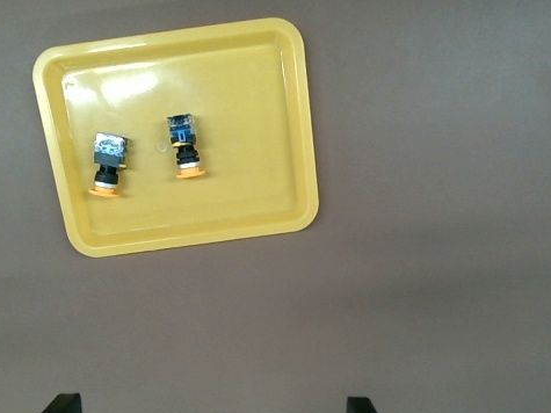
I'd like to know the width of the yellow tray at (234,75). Reply in plain English.
Measured across, the yellow tray at (234,75) comes to 33.6 centimetres.
In this picture, how far from the camera is the yellow tray at (234,75)? Reply in plain English.
The yellow tray at (234,75) is at a depth of 57.7 centimetres.
